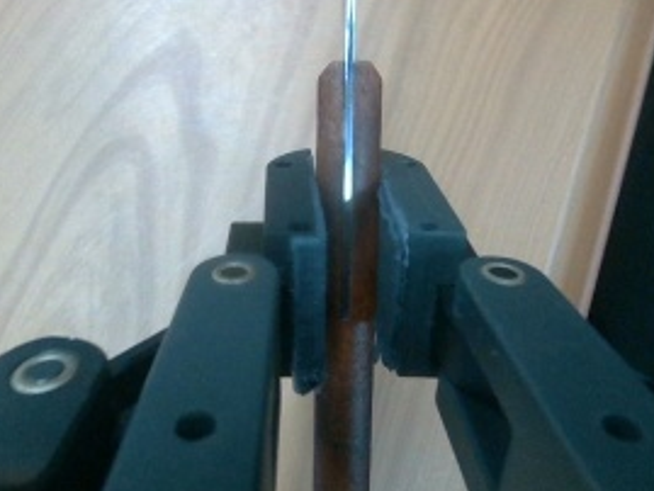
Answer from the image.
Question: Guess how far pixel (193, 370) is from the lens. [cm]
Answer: Depth: 5.9 centimetres.

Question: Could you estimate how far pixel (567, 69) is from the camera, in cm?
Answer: Maybe 17.8 centimetres.

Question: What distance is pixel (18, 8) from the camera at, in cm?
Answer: Close to 16.0 centimetres.

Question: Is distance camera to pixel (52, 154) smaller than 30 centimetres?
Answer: yes

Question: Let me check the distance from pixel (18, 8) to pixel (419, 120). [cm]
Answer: It comes to 13.1 centimetres.

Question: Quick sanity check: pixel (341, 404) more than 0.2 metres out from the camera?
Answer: no

